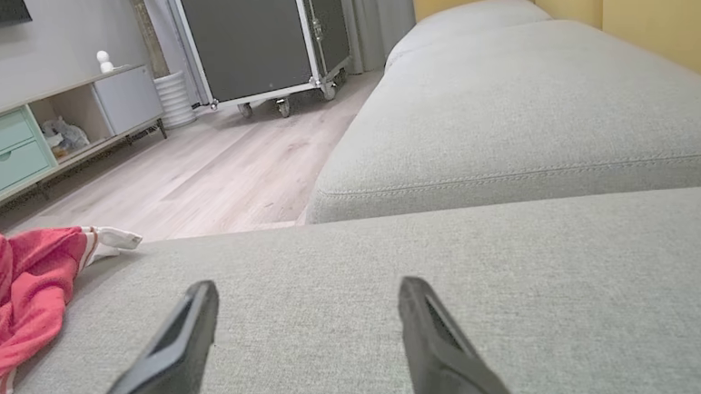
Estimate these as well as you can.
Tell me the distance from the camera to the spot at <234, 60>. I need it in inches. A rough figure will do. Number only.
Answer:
102
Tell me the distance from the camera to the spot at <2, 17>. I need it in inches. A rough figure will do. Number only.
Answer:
86
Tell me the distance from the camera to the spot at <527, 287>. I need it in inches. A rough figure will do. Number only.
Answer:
10
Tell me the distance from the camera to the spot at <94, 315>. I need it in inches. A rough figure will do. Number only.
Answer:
13
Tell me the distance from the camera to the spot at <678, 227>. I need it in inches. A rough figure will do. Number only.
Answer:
12
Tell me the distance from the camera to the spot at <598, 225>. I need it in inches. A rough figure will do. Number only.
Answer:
12
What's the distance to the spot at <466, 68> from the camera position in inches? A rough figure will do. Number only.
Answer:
36
